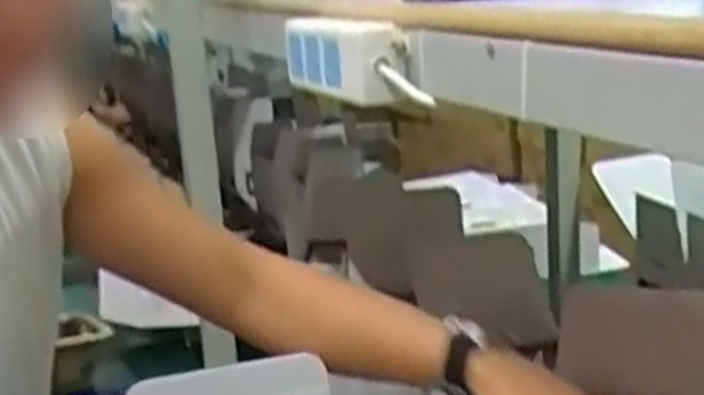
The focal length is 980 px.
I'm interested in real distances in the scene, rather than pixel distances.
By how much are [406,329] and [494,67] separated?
30.6 centimetres

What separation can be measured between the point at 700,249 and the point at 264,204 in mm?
1125

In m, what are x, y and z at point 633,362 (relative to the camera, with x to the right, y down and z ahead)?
(0.263, 0.154, 0.906)

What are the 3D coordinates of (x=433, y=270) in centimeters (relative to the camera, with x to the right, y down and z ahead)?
(9.2, 8.2, 109.7)

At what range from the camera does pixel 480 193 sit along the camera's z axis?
2003 mm

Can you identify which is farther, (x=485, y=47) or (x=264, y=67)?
(x=264, y=67)

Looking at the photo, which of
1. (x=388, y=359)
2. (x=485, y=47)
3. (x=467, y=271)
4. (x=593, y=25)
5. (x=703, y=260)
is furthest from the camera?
(x=703, y=260)

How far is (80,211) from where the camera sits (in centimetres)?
77.9

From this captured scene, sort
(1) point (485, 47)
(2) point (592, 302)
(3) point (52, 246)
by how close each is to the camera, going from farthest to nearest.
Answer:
(2) point (592, 302)
(3) point (52, 246)
(1) point (485, 47)

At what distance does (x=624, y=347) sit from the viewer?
90.7 centimetres

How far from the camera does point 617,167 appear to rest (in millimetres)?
1343

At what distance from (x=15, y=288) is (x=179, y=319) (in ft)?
2.88

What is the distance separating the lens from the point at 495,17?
20.03 inches

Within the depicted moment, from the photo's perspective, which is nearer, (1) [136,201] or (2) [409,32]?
(2) [409,32]

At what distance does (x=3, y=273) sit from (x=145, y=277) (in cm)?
23.8

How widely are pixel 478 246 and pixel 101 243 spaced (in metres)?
0.46

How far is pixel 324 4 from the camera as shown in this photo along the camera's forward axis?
29.63 inches

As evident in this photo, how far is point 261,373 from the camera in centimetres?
69.6

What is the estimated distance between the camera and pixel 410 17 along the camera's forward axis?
61.3 centimetres

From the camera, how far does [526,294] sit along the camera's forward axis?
3.254 ft

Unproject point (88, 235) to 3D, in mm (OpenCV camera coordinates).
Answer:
(-220, 32, 817)

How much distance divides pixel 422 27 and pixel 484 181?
4.805ft

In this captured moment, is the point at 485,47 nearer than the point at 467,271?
Yes
